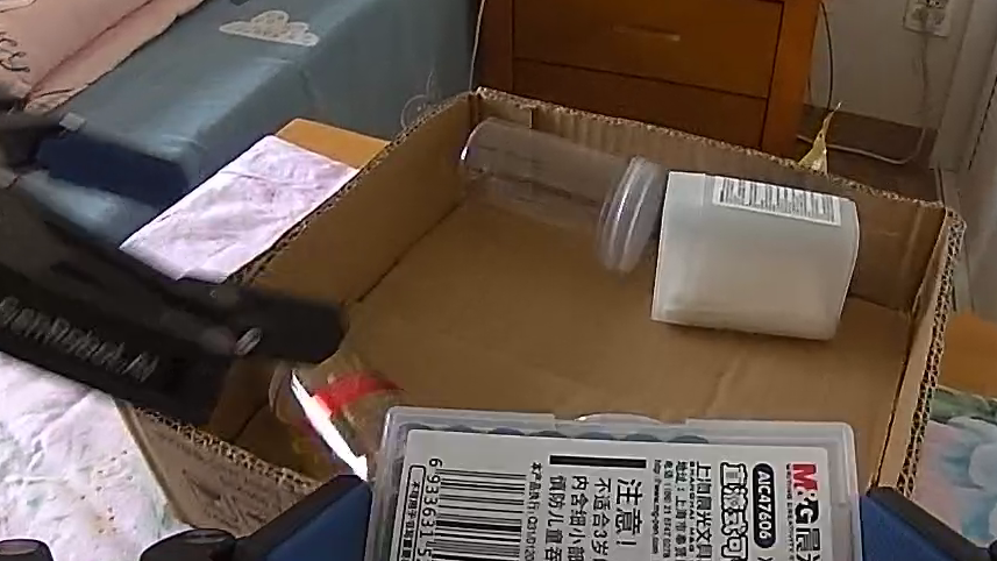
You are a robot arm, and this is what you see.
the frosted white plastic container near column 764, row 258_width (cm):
8
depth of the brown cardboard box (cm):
39
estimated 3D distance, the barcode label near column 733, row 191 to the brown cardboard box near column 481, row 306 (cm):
13
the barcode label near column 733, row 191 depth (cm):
36
